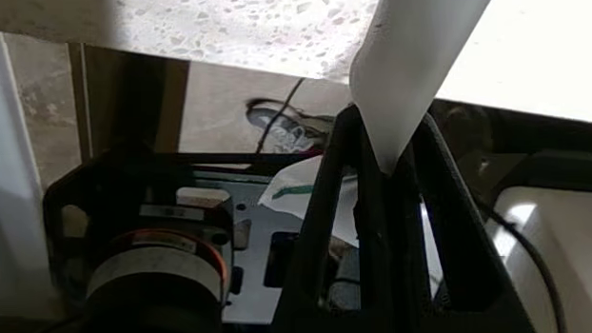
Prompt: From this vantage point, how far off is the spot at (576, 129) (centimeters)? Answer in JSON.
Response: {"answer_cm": 52.3}

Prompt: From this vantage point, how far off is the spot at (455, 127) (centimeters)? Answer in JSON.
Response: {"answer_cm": 54.0}

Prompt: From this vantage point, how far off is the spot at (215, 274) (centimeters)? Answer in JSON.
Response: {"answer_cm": 41.3}

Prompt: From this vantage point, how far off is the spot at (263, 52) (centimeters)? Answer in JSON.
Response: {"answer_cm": 26.2}

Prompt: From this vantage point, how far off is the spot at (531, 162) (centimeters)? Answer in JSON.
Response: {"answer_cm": 47.7}

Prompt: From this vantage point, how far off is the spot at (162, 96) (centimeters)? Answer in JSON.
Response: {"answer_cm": 123.7}

